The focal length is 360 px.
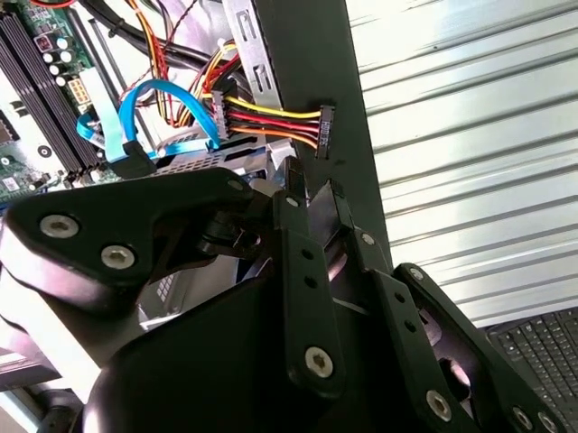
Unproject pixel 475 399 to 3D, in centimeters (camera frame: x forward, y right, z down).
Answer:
(8.8, 4.7, 4.6)

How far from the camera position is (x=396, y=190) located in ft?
1.269

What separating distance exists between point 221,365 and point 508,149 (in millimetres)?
394

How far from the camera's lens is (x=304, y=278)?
85mm

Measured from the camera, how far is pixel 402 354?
0.249ft

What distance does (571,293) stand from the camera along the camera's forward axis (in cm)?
46.0

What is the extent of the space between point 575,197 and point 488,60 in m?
0.197

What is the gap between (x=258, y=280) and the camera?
0.292ft

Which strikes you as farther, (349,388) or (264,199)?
(264,199)

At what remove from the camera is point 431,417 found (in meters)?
0.065

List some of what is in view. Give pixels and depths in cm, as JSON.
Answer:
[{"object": "black power connector", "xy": [324, 131], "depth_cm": 15.5}]

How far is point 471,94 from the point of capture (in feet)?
1.099

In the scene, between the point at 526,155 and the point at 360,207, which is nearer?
the point at 360,207

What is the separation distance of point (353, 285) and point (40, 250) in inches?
3.15

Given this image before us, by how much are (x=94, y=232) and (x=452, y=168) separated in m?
0.373

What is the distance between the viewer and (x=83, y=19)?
0.285m

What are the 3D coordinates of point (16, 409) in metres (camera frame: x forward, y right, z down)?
(0.514, -0.394, 0.284)

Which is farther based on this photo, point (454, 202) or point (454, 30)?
point (454, 202)
